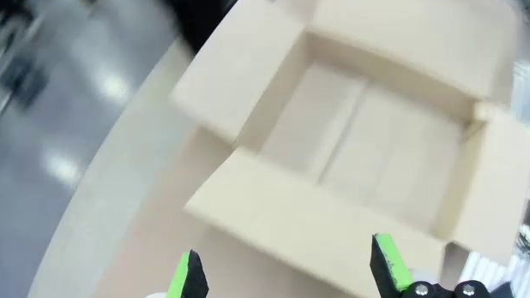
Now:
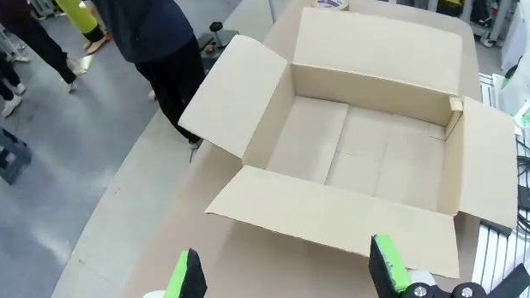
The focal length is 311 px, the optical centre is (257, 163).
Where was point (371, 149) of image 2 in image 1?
[381, 137]
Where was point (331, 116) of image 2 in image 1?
[344, 93]
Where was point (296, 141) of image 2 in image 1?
[302, 114]
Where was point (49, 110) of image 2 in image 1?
[67, 33]
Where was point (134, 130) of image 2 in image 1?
[150, 58]
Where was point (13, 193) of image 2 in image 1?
[26, 118]
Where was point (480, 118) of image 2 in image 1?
[505, 136]
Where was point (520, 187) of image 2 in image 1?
out of view
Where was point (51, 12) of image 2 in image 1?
out of view
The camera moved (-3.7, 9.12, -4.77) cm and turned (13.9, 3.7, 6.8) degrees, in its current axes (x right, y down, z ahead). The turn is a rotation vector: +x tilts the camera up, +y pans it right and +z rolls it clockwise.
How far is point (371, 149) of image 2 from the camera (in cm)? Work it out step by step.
Match in image 1: (381, 137)
Lens distortion: too large to triangulate
Depth by eye ≈ 60.8 cm
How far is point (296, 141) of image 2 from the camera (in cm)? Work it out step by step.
Match in image 1: (302, 114)
Lens distortion: small
Corrected for the turn = (302, 114) rotated by (-13.9, -3.7, -6.8) degrees = (280, 186)
Shift in y = 186 − 141 = 45 px
Pixels from centre = 186 − 163 = 23 px
Depth = (focal length × move down − pixels from centre × move ahead) / shift = (311 × 9.12 − 23 × (-4.77)) / 45 = (2836.32 − (-109.71)) / 45 = 2946.03 / 45 = 65.5 cm
